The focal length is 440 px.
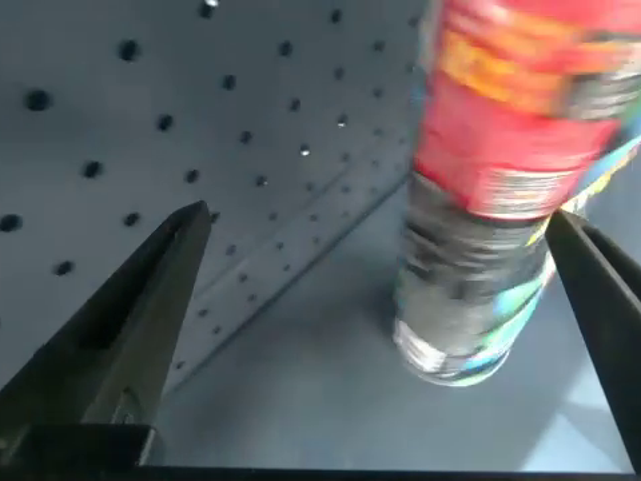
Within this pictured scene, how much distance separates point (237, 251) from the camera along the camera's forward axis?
0.19 m

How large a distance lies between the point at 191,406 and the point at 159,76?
0.520 feet

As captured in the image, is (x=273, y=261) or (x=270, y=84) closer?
(x=270, y=84)

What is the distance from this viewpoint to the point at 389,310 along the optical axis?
237 millimetres

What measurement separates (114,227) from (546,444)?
8.28 inches

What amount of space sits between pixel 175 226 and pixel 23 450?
5.9 cm

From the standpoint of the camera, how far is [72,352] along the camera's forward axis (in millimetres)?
77

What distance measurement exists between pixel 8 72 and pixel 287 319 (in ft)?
0.56

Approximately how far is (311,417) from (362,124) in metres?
0.14

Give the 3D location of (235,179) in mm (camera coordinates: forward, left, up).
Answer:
(162, 31, 22)

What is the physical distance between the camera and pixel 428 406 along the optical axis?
0.695ft

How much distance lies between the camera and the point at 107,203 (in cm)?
12.9

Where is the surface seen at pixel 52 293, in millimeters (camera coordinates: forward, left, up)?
(133, 80, -16)

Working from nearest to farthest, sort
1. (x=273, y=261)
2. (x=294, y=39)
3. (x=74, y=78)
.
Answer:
(x=74, y=78) → (x=294, y=39) → (x=273, y=261)

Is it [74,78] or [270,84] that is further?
[270,84]

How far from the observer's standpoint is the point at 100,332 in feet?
0.27

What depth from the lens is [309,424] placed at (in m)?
0.21

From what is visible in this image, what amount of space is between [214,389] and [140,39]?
165 mm

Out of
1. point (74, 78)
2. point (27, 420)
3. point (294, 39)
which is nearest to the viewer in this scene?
point (27, 420)

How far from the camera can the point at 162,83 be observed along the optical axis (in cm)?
11.9

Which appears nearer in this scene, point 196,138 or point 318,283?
point 196,138

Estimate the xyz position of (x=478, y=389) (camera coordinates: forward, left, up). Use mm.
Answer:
(217, -81, -76)

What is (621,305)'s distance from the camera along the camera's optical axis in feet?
0.29
